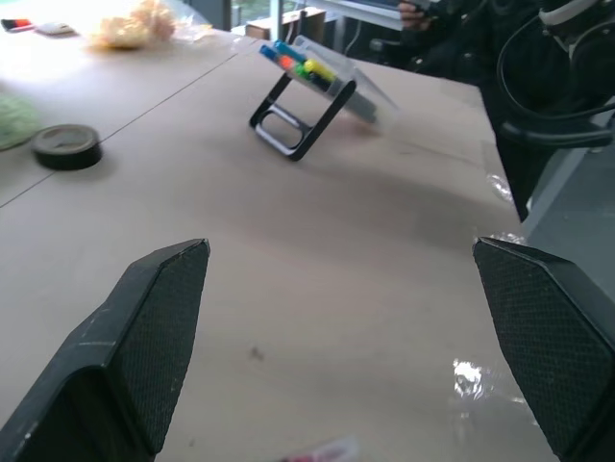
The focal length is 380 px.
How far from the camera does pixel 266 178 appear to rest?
0.327 meters

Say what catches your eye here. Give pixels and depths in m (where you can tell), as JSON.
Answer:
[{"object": "black tape roll", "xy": [65, 146], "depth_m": 0.299}, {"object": "bare tan table", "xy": [317, 250]}, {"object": "grey pen holder", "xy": [331, 87], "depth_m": 0.319}]

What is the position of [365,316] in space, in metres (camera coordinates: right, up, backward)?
(0.035, -0.050, -0.229)

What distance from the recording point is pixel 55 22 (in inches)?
20.75

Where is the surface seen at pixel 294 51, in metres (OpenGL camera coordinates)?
(-0.012, 0.155, -0.326)

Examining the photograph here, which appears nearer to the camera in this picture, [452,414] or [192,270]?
[192,270]

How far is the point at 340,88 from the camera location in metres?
0.320

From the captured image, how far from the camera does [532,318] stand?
2.86 inches

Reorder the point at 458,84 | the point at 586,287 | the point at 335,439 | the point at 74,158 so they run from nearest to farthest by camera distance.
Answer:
the point at 586,287 < the point at 335,439 < the point at 74,158 < the point at 458,84

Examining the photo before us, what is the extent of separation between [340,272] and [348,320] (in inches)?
1.52

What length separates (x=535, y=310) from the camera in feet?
0.236

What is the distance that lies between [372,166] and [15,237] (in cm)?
28.8

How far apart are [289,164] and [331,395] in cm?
21.8

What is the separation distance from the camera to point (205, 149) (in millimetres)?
349

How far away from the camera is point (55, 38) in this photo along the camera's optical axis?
0.516 metres

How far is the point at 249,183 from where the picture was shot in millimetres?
318

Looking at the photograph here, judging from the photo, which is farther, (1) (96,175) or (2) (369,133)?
(2) (369,133)

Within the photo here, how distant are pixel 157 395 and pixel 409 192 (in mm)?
307
